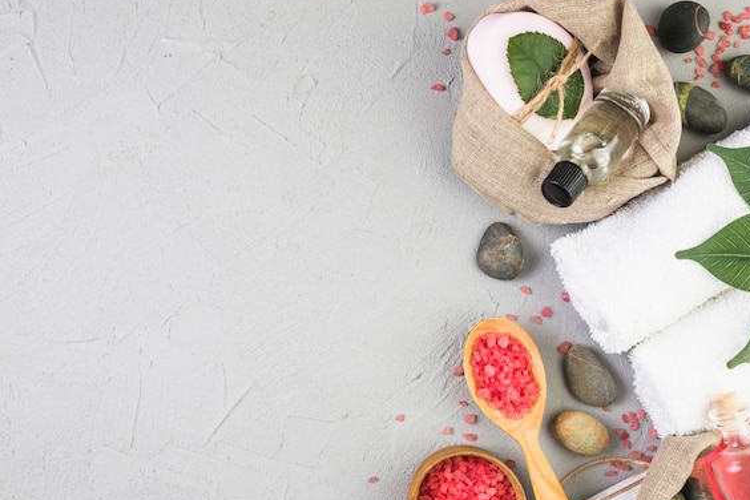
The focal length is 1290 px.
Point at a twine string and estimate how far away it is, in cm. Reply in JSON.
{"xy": [556, 85], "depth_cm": 77.9}
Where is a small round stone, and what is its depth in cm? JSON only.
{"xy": [589, 376], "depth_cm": 84.4}
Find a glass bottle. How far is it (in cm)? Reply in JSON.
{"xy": [595, 145], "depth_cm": 75.6}
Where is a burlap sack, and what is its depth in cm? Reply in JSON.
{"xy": [529, 158], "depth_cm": 78.2}
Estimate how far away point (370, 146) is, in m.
0.86
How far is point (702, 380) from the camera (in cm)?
80.7
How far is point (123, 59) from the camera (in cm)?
86.0
